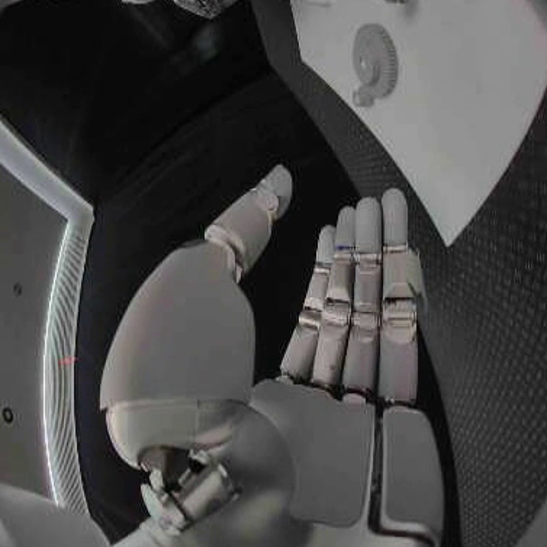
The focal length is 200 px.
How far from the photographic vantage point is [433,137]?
120mm

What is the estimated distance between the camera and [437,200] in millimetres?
147

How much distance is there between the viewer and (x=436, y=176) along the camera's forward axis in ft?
0.448

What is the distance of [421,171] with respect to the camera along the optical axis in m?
0.155

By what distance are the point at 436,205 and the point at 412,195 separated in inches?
1.69

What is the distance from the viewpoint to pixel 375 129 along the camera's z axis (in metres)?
0.207

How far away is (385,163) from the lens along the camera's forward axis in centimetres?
22.2

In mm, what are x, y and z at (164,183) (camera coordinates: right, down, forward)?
(-789, -522, 1261)

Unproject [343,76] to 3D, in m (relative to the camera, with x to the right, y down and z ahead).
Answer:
(0.097, -0.218, 0.213)

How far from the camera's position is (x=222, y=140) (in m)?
1.267

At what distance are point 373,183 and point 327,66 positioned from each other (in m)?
0.168

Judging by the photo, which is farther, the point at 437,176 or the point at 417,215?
the point at 417,215

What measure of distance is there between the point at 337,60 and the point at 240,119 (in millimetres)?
1332

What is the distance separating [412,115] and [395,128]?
0.036 meters

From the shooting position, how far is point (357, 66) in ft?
0.488
